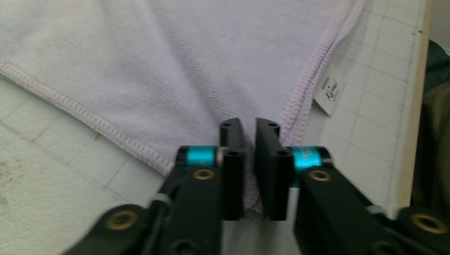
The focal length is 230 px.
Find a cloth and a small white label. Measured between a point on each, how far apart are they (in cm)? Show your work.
Cloth: pixel (156, 67), depth ≈ 13.4 cm
Small white label: pixel (328, 91), depth ≈ 13.6 cm
Gap across the image ≈ 10.2 cm
Depth gap = 13.6 - 13.4 = 0.2 cm
Straight-line distance = sqrt(gap across the image^2 + depth gap^2) = sqrt(10.2^2 + 0.2^2) = 10.2 cm
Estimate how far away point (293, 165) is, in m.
0.07
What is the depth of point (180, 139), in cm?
9.9
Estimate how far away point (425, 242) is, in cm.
5.0
